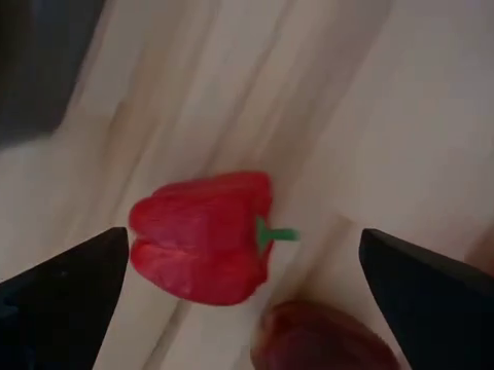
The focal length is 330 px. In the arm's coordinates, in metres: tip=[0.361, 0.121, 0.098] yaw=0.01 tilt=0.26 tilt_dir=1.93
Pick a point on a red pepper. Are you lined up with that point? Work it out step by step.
Red pepper: pixel (202, 236)
Going straight down, the gripper lands at: (251, 216)
Error right in the picture ≈ -0.022 m
Error up in the picture ≈ -0.009 m
Picture right, in the arm's axes = (cos(yaw), sin(yaw)) = (cos(0.01), sin(0.01)) = (1.000, 0.010)
Picture up, in the arm's axes = (-sin(yaw), cos(yaw)) = (-0.010, 1.000)
Move = error right · picture right + error up · picture up = -0.022 · (1.000, 0.010) + (-0.009) · (-0.010, 1.000) = (-0.022, -0.009) m
New position = tip + move = (0.361, 0.121) + (-0.022, -0.009) = (0.339, 0.112) m
Length of the move = √((-0.022)² + (-0.009)²) = 0.024 m
Lined up (within 0.02 m)? 0.024 ≥ 0.02, so no
